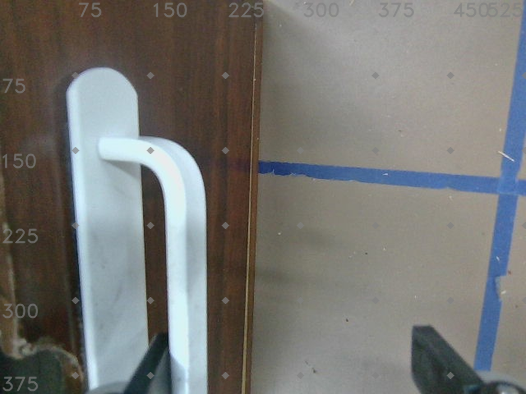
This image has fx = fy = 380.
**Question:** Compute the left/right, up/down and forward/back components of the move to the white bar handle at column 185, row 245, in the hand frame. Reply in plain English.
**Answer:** 3.7 centimetres to the left, 4.7 centimetres up and 3.5 centimetres back, gripper frame.

